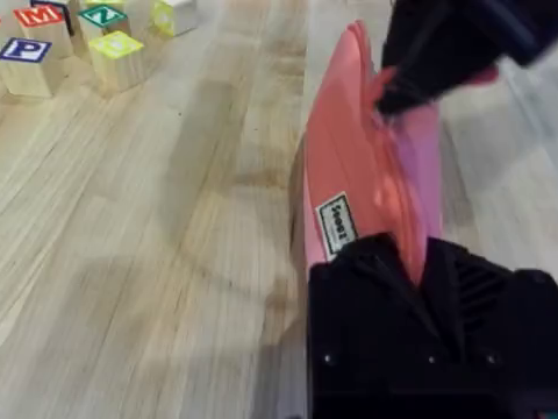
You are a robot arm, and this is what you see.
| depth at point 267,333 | 23.3 cm. |
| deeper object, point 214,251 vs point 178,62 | Point 178,62. |
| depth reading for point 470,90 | 43.0 cm. |
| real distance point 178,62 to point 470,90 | 29.1 cm. |
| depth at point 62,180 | 28.4 cm. |
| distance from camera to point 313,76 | 40.3 cm. |
